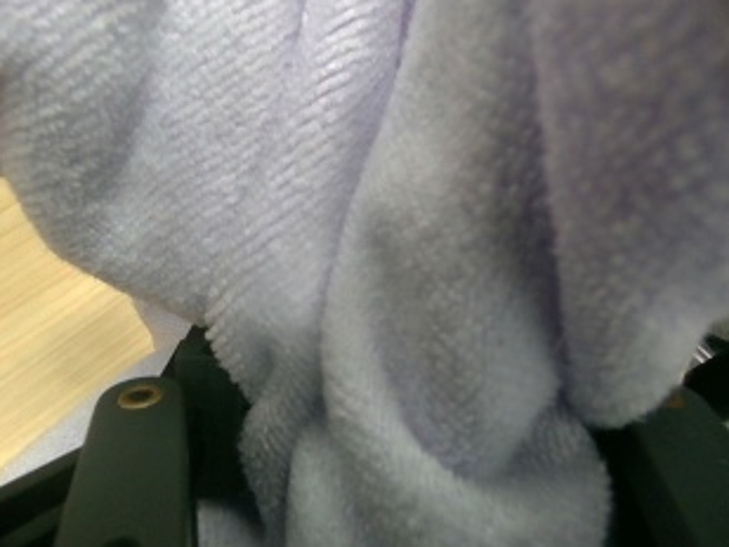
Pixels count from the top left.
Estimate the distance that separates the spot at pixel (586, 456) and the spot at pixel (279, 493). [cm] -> 4.2 cm
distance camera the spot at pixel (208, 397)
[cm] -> 7.5 cm
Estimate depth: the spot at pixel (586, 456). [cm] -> 6.5 cm
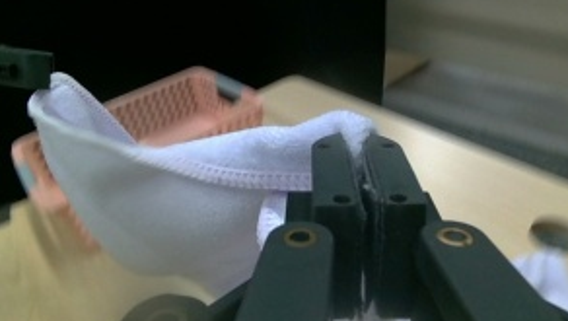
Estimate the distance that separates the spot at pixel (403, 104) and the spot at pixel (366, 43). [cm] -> 57.8 cm
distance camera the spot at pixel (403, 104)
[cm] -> 194.2 cm
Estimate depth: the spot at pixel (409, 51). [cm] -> 175.5 cm
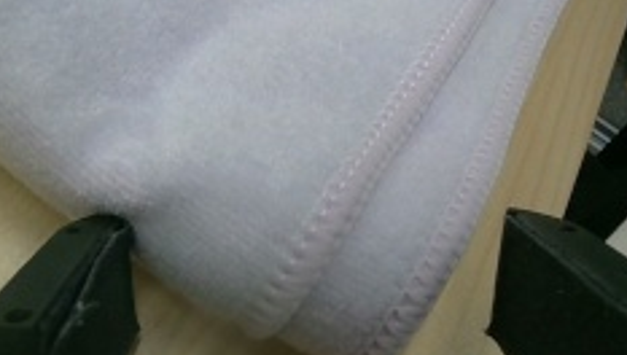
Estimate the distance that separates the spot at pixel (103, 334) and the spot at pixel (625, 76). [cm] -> 166.4 cm
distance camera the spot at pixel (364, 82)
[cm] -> 10.5 cm
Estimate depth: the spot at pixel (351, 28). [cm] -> 11.5 cm
